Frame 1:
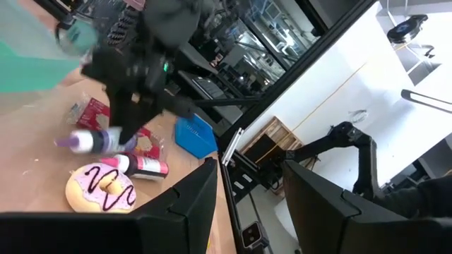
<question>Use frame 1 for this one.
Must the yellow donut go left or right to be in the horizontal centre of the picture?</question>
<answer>Right.</answer>
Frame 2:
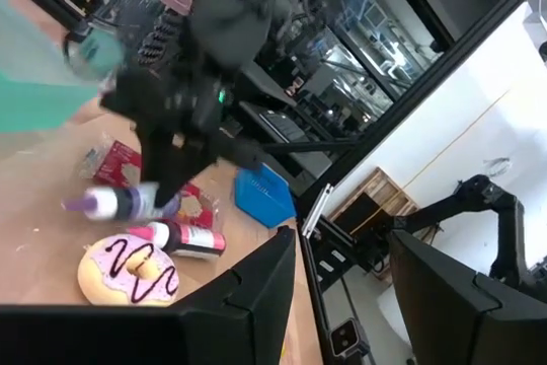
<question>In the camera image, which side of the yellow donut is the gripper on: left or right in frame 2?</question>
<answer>Right.</answer>
